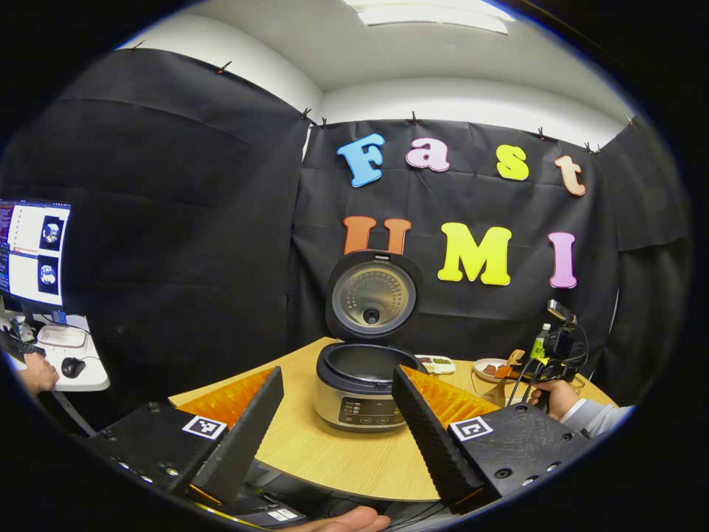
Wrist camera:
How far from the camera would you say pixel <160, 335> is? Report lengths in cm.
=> About 62.4 centimetres.
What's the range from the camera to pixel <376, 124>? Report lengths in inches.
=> Somewhere near 44.4 inches.
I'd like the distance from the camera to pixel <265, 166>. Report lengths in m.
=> 0.971 metres.
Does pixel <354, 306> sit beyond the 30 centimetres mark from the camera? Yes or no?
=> Yes.
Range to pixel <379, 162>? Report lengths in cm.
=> 112.0 centimetres, roughly.
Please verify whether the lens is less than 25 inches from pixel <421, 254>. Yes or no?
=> No.
